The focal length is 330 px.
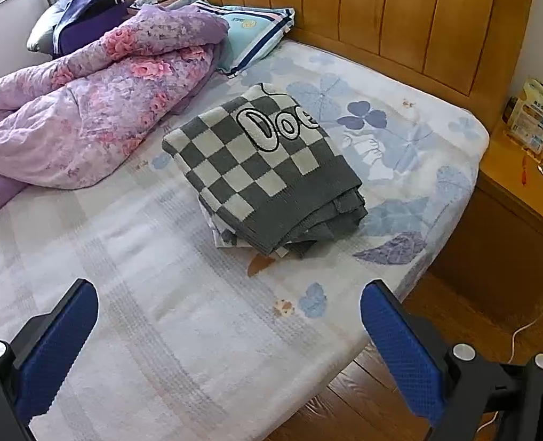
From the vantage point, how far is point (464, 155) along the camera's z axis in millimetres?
770

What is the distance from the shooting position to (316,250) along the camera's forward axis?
64.1 centimetres

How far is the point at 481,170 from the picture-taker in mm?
776

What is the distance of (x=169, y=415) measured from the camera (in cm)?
44.4

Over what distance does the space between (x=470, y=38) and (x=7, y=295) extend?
4.449ft

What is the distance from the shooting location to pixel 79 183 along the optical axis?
77.3cm

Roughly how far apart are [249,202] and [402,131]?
1.645ft

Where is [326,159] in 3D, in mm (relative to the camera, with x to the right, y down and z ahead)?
(112, -122, 659)

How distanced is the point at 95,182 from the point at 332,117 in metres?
0.68

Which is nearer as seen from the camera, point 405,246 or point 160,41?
point 405,246

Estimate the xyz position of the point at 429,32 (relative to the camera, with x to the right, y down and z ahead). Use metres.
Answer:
(0.497, -0.544, 0.803)

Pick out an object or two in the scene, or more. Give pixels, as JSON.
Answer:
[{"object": "wooden nightstand", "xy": [532, 212]}]

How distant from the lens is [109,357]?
19.67 inches

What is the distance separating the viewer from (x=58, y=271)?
0.61 meters

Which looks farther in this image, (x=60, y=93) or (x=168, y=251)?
(x=60, y=93)

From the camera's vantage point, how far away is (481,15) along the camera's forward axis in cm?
63.7

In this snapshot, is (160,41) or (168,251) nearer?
(168,251)

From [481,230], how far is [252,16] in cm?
115.0
